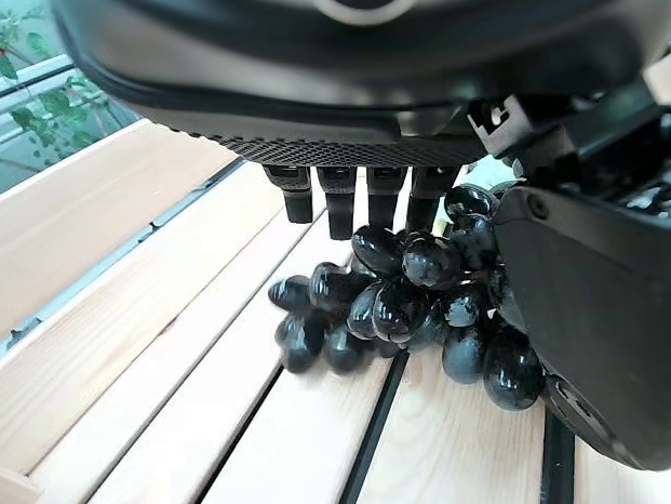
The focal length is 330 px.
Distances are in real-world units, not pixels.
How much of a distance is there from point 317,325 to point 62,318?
17.5 centimetres

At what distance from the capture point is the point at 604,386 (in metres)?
0.06

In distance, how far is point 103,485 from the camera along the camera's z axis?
17.7 centimetres

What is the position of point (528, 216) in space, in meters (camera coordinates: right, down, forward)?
(0.036, -0.006, 0.060)

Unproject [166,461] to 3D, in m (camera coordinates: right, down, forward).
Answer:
(-0.087, 0.109, 0.171)

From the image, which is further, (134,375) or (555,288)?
(134,375)

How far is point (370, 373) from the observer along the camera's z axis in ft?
0.52

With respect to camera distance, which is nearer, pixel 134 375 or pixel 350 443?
pixel 350 443

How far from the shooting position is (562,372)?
0.07 m

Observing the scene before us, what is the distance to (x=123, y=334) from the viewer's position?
9.70 inches

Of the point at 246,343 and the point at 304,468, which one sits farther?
the point at 246,343

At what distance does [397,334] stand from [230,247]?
0.738 ft

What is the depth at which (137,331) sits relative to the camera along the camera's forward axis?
9.98 inches

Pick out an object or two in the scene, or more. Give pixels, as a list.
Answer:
- black grapes (400, 307)

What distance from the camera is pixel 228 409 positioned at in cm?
17.9

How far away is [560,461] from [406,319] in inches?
2.75

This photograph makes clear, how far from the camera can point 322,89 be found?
5.2 cm

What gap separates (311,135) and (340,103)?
0.01m
